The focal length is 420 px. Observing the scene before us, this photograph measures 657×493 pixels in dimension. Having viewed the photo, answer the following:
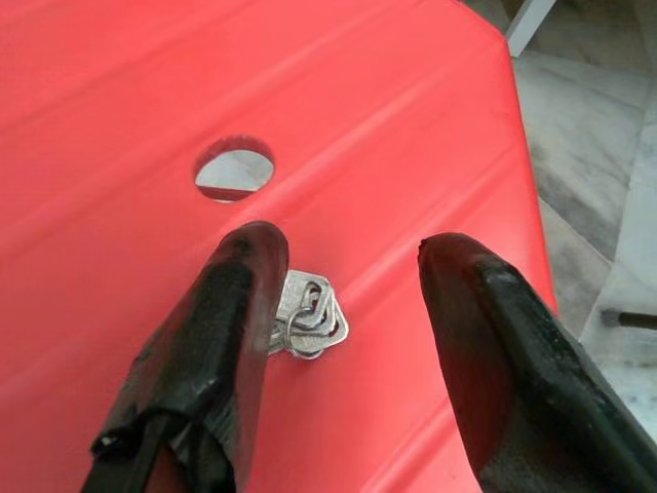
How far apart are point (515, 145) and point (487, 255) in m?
0.12

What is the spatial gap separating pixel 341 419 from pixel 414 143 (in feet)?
0.37

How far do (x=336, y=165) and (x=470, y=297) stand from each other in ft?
0.35

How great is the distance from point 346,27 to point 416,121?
0.06 metres

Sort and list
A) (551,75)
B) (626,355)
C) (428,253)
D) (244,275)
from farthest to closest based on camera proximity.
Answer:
1. (551,75)
2. (626,355)
3. (428,253)
4. (244,275)

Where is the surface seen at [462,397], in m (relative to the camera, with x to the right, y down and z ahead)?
(0.025, 0.029, 0.075)

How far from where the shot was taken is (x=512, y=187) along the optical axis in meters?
0.17

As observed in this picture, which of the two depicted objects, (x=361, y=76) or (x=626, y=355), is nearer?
(x=361, y=76)

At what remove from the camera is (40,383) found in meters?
0.13

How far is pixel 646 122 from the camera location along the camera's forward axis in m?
0.82

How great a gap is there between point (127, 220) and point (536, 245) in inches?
6.11

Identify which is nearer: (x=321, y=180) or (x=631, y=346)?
(x=321, y=180)

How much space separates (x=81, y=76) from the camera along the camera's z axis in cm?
17.6

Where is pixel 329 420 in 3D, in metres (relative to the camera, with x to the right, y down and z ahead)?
(0.001, 0.055, 0.127)

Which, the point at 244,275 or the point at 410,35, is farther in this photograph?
the point at 410,35

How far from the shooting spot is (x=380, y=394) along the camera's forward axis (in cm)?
13.1

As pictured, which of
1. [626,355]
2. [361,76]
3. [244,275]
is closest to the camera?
[244,275]

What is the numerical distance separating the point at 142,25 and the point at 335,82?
0.304ft

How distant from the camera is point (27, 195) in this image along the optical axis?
151mm

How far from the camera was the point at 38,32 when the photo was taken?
0.18 m

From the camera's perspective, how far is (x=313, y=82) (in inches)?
7.29

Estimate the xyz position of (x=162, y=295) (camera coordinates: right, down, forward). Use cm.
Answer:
(-5.5, 1.9, 14.0)

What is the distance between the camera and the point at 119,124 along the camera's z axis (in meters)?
0.17
